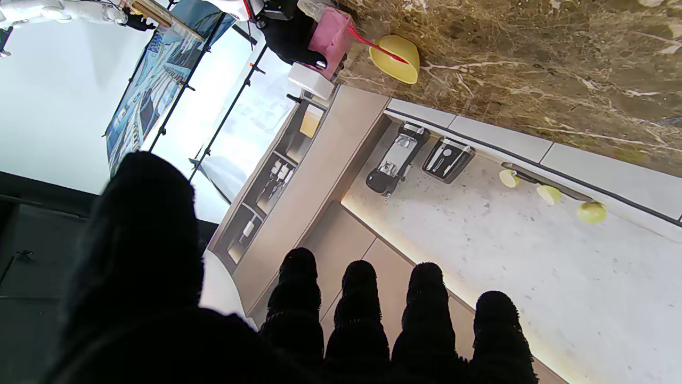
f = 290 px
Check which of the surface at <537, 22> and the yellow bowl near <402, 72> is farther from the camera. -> the yellow bowl near <402, 72>
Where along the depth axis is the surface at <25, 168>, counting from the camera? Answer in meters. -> 3.134 m
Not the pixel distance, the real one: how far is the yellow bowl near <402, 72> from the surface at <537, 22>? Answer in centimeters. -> 23.4 cm
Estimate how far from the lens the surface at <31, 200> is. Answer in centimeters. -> 325.2 cm
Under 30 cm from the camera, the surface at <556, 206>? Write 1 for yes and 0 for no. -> 0
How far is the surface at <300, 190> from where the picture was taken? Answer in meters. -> 1.068 m
